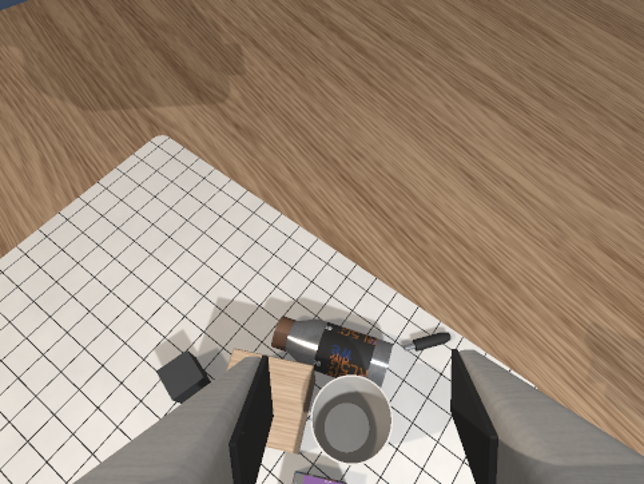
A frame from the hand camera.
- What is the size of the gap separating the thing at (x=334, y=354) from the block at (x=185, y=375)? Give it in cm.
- 6.3 cm
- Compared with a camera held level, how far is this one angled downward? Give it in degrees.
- 63 degrees
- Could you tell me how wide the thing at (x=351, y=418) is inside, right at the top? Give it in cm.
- 5.6 cm
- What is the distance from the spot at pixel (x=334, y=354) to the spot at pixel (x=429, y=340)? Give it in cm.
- 10.0 cm
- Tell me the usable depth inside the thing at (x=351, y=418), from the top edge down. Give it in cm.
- 8.9 cm
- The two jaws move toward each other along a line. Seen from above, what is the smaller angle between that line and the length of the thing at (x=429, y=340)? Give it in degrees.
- 14 degrees
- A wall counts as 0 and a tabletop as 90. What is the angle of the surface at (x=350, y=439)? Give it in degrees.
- 90 degrees
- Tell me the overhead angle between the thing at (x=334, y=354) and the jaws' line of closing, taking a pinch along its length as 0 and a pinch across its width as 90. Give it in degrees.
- 19 degrees
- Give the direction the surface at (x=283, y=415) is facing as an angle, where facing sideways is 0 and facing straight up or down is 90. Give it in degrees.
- 90 degrees
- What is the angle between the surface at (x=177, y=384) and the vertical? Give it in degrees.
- 89 degrees
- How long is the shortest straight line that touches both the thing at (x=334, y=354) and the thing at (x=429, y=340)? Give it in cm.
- 1.6 cm
